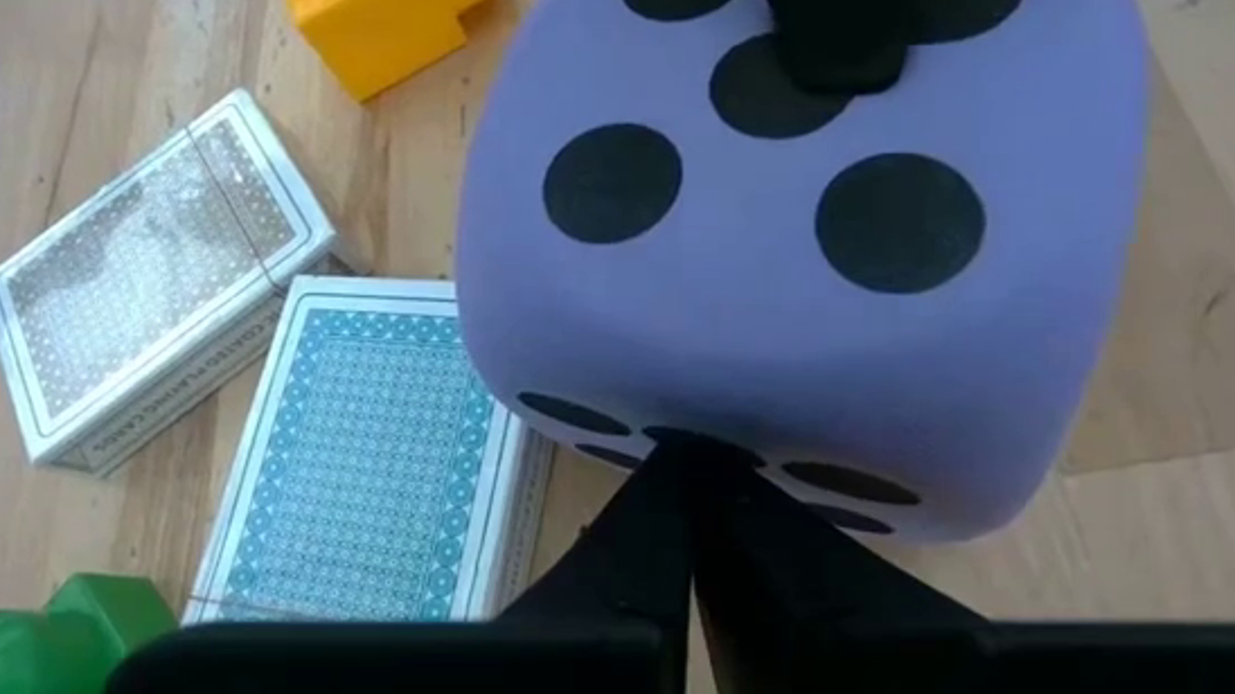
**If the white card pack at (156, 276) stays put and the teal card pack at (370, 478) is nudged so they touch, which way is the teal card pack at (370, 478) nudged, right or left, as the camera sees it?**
left

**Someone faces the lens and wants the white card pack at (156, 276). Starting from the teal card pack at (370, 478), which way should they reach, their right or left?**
right

